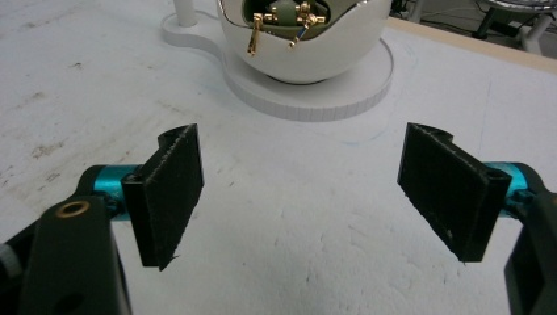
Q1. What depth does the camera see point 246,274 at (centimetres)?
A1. ~16.0 centimetres

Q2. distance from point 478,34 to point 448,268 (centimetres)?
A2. ~105.8 centimetres

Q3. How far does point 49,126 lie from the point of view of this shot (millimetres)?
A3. ~232 millimetres

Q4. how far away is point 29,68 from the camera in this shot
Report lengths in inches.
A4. ~11.1 inches

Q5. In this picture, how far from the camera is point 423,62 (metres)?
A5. ~0.296 metres

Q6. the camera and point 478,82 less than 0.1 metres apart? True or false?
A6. False

